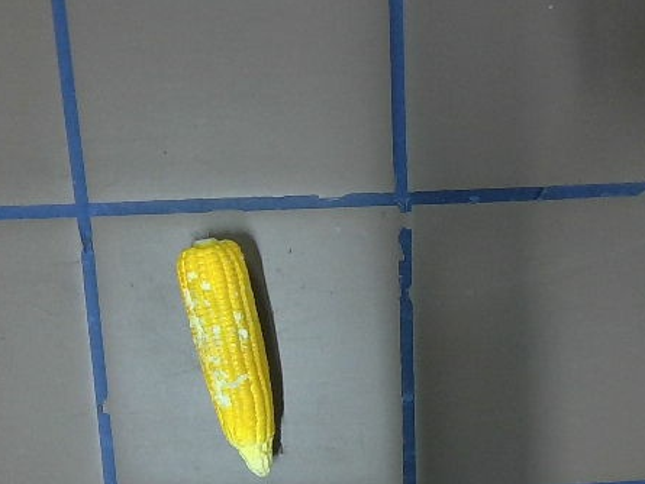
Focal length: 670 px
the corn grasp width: 1.8 inches
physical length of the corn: 7.1 inches
